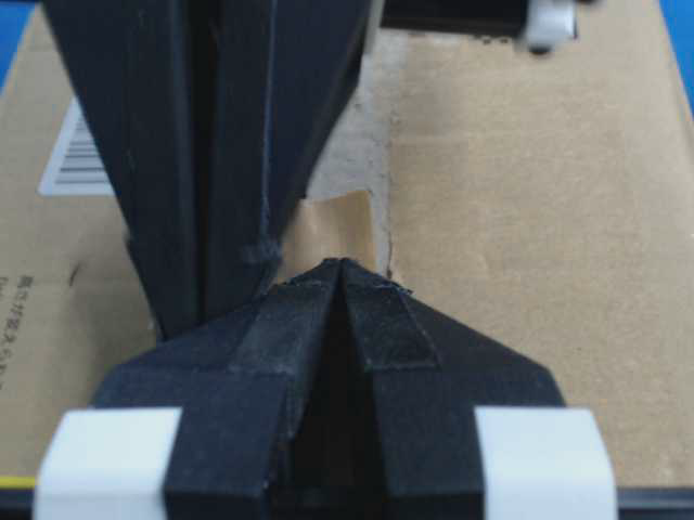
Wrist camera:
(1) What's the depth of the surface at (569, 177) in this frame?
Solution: Depth: 17.0 centimetres.
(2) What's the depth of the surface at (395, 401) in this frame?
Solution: Depth: 7.0 centimetres.
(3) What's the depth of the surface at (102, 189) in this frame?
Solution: Depth: 19.6 centimetres.
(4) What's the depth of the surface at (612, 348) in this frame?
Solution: Depth: 14.7 centimetres.
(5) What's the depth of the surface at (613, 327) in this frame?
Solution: Depth: 14.9 centimetres.
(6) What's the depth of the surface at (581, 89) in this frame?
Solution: Depth: 18.4 centimetres.
